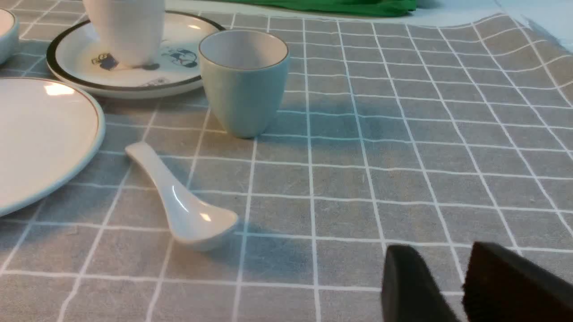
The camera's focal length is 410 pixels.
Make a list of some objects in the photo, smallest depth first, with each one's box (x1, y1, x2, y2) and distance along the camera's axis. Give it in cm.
white ceramic spoon: [125, 142, 238, 251]; 27.4 cm
white ceramic cup: [198, 30, 289, 138]; 30.9 cm
white plate: [0, 78, 105, 216]; 34.5 cm
white ceramic cup: [83, 0, 165, 67]; 39.7 cm
white bowl: [0, 9, 19, 64]; 42.3 cm
white plate: [47, 11, 224, 99]; 43.5 cm

